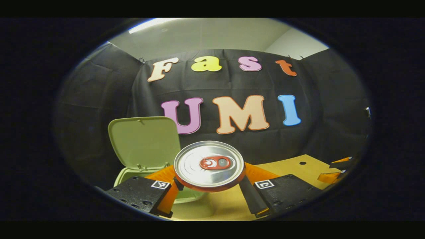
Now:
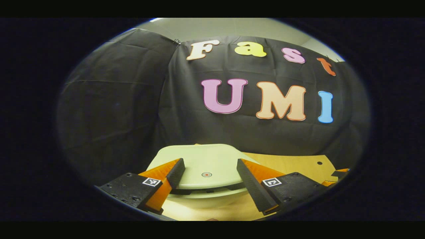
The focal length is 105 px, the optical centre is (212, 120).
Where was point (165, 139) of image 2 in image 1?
hidden
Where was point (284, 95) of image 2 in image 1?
[241, 107]
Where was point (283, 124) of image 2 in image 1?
[247, 135]
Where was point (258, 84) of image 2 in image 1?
[214, 100]
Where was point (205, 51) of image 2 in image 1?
[164, 71]
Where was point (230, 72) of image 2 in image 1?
[186, 92]
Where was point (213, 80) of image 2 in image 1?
[172, 101]
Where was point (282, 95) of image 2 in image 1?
[239, 107]
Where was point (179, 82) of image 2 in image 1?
[141, 105]
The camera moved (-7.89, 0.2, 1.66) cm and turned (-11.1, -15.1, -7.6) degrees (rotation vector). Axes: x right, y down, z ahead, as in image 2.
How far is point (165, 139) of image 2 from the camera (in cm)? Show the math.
Same point in image 1: hidden, so can't triangulate
Depth by eye ~ 91.2 cm
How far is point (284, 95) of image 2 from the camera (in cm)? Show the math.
Same point in image 1: (241, 107)
Lens distortion: too large to triangulate
Depth by eye ~ 53.9 cm
